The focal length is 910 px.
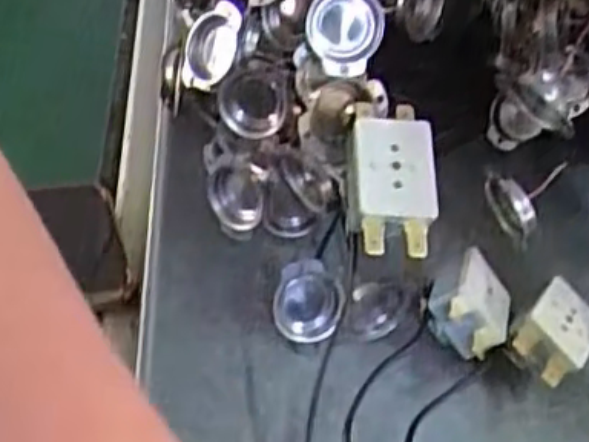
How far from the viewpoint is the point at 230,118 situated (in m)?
0.356

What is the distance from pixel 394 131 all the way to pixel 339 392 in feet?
0.323

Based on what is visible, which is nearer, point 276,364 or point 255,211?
point 276,364

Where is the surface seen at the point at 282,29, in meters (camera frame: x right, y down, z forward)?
(-0.005, -0.088, 0.419)

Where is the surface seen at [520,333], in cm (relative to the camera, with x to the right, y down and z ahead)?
(8.5, 4.3, 34.6)

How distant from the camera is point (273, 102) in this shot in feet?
1.190

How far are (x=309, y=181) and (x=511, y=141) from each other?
0.454 ft

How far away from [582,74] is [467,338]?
0.466ft

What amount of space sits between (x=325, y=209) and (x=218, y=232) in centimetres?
4.7

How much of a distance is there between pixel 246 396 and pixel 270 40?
16.9cm

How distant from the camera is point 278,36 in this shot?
0.418 meters

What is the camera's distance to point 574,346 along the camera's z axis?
0.352 m

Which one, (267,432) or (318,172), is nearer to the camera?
(267,432)

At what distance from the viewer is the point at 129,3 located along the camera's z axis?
687mm

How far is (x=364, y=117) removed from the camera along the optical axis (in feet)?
1.105

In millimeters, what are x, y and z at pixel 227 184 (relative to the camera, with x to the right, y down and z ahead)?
(-28, -15, 382)

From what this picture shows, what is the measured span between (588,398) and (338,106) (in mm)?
155

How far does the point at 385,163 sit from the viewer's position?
1.065 feet

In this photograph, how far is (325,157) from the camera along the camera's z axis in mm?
360

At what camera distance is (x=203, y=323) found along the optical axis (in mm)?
351

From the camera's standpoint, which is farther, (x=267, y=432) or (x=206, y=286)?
(x=206, y=286)
